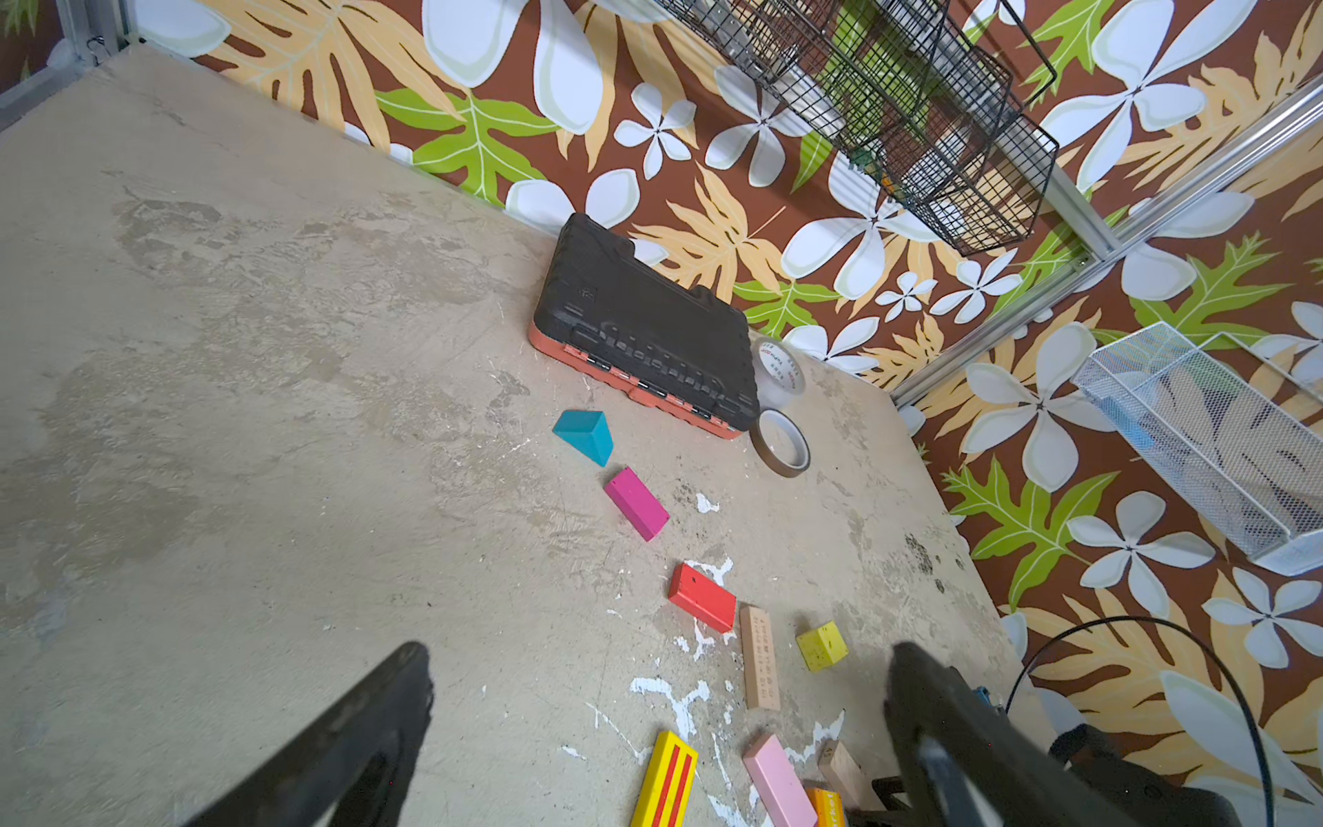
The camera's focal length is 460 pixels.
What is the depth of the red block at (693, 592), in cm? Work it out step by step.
Real span ≈ 6.5 cm
Edge pixels: (672, 578), (734, 619)
Apparent span = √((734 - 672)² + (619 - 578)²) = 74 px
Distance = focal length · real span / apparent span = 460 · 6.5 / 74 = 40.4 cm
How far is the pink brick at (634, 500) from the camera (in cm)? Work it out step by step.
Real span ≈ 5.9 cm
Edge pixels: (615, 477), (659, 530)
Apparent span = √((659 - 615)² + (530 - 477)²) = 69 px
Distance = focal length · real span / apparent span = 460 · 5.9 / 69 = 39.3 cm
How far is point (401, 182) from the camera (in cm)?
49.3
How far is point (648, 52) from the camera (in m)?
0.494
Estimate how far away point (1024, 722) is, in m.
0.584
